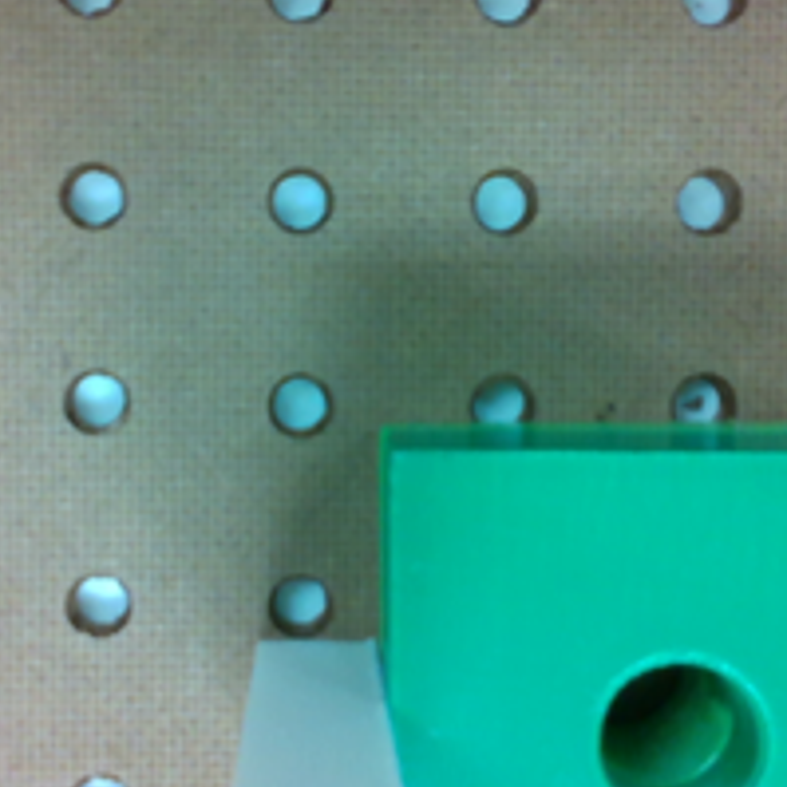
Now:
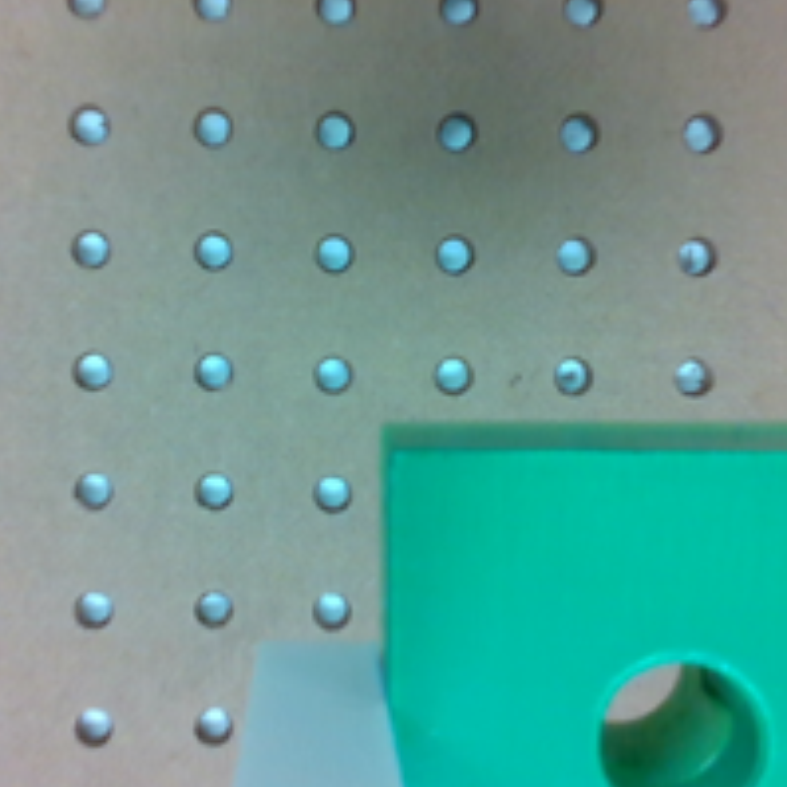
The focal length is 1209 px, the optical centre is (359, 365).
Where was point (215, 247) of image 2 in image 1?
[97, 189]
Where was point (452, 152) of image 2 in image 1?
[500, 24]
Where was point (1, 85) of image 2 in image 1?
out of view
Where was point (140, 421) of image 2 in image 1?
out of view
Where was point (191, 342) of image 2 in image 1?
[57, 351]
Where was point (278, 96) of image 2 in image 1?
out of view
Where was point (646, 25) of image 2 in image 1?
out of view
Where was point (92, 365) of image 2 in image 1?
out of view
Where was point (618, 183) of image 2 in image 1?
[782, 78]
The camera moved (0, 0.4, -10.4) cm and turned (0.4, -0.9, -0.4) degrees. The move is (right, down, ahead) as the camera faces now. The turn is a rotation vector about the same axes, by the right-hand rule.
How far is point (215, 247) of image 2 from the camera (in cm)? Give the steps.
Same point in image 1: (97, 189)
Lens distortion: small
Without the rotation = (97, 189) rotated by (-0.4, 0.9, 0.4) degrees = (118, 196)
Parallax in x = 118 - 215 = -97 px
Pixels from centre = 118 - 359 = -241 px
Depth = (focal length * move right - pixels from centre * move ahead) / parallax = (1209 * 0 - (-241) * (-10.4)) / (-97) = (0 - 2506.4) / (-97) = -2506.4 / (-97) = 25.8 cm
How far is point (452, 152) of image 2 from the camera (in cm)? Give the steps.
Same point in image 1: (500, 24)
Lens distortion: small
Without the rotation = (500, 24) rotated by (-0.4, 0.9, 0.4) degrees = (521, 33)
Parallax in y = 33 - 152 = -119 px
Pixels from centre = 33 - 365 = -332 px
Depth = (focal length * move down - pixels from centre * move ahead) / parallax = (1209 * 0.4 - (-332) * (-10.4)) / (-119) = (483.6 - 3452.8) / (-119) = -2969.2 / (-119) = 25.0 cm
